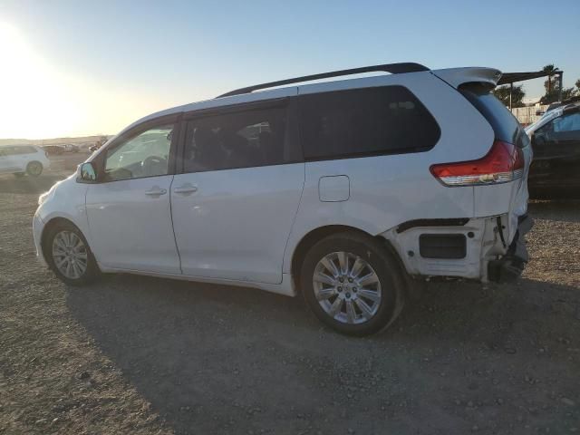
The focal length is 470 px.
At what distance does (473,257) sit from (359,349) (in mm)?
1047

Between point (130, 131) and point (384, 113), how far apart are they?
253cm

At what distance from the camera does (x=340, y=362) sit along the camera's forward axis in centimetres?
328

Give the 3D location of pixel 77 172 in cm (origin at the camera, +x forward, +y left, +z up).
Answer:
(486, 220, 46)

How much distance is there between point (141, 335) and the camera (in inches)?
154

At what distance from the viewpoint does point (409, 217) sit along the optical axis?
3.15m

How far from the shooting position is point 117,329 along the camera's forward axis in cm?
407

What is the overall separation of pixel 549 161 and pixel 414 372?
545 centimetres

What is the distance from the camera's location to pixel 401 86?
10.9ft

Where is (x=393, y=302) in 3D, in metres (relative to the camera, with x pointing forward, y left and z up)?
(3.32, -0.73, -0.60)

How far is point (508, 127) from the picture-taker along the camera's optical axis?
3.35 m

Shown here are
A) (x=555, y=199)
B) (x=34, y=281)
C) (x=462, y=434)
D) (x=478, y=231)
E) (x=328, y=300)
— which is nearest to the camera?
(x=462, y=434)

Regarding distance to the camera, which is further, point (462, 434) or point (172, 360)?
point (172, 360)

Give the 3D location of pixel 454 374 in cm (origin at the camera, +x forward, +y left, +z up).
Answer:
(303, -106, -102)

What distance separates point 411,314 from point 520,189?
4.29 feet

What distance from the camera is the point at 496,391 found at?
2822 millimetres

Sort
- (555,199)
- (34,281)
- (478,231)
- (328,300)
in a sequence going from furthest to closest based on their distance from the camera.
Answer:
1. (555,199)
2. (34,281)
3. (328,300)
4. (478,231)

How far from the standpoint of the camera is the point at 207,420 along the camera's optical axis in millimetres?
2738

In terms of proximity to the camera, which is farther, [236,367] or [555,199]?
[555,199]

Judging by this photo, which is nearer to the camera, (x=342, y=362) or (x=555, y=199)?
(x=342, y=362)

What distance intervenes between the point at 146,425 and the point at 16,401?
1.01 metres

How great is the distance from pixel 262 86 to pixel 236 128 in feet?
1.47

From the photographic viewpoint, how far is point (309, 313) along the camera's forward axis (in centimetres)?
408
